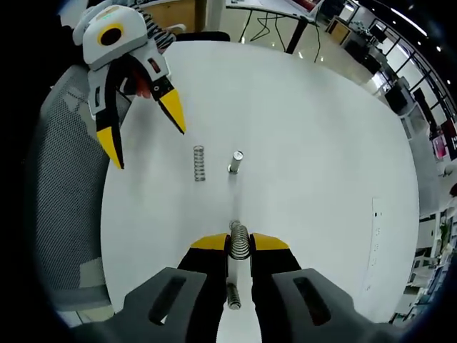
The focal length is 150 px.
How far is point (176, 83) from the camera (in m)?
0.265
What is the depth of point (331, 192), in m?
0.235
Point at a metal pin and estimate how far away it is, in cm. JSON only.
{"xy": [233, 167], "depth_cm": 20.4}
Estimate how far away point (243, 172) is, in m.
0.225
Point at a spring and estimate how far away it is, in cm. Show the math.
Location: (198, 153)
Edges: (198, 145), (200, 181)
Size in the image = √((200 - 198)² + (181 - 145)²) = 36 px
Actual size ≈ 5.5 cm
Distance from the camera = focal length × actual size / size in the image = 150 × 5.5 / 36 = 22.9 cm
